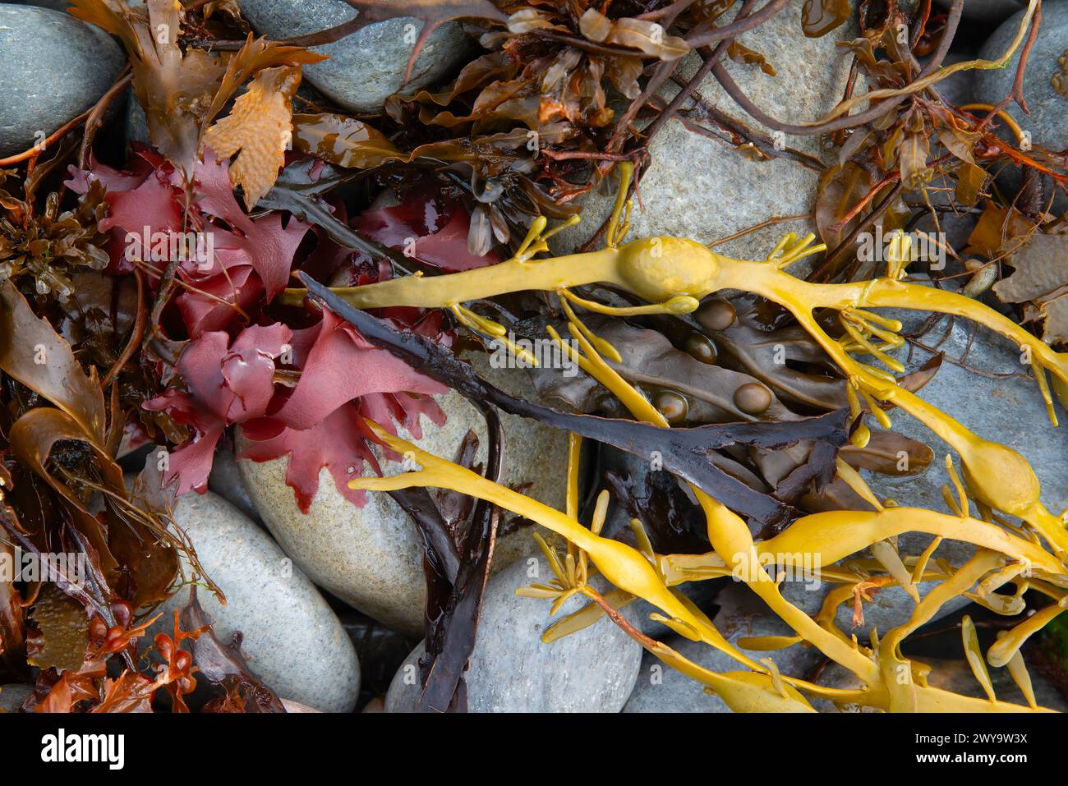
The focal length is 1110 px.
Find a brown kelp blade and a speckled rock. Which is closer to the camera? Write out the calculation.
Brown kelp blade: at (620, 431), depth ≈ 26.0 cm
Speckled rock: at (384, 529), depth ≈ 29.8 cm
Compare the depths: 26.0 < 29.8
Closer to the camera: brown kelp blade
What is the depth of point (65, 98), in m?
0.271
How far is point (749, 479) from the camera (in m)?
0.275
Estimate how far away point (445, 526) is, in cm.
28.6
